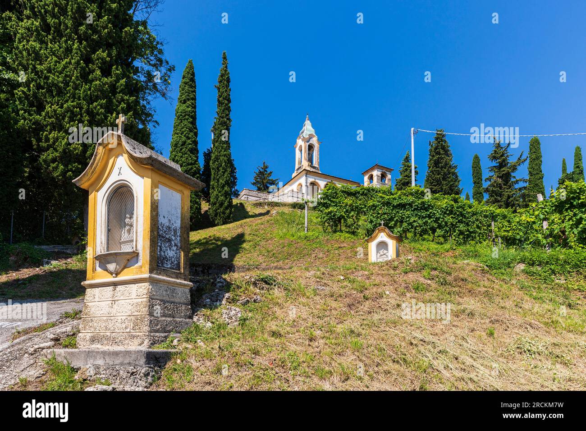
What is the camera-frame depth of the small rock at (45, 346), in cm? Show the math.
Edges: (33, 347), (54, 342)
Physical size parallel to the image plane ≈ 37.4 cm
Size in pixels = √((54 - 33)² + (347 - 342)²) = 22 px
Focal length ≈ 370 px
Depth = focal length · physical size / size in pixels = 370 · 37.4 / 22 = 629.0 cm
